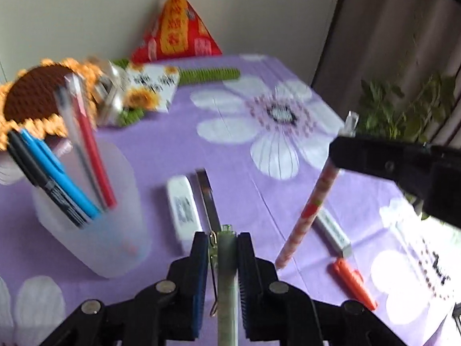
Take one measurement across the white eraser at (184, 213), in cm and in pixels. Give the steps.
Actual span: about 2.4 cm
Edge pixels: (171, 217), (197, 210)
Apparent span = sqrt((197 - 171)^2 + (217 - 210)^2) = 27 px
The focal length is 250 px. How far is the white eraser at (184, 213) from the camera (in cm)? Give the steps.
Distance from the camera = focal length * actual span / apparent span = 250 * 2.4 / 27 = 22.2 cm
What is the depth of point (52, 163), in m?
0.134
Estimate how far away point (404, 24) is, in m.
0.473
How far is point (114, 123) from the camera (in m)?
0.284
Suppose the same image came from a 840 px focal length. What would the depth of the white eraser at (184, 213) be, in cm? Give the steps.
Distance from the camera = focal length * actual span / apparent span = 840 * 2.4 / 27 = 74.7 cm
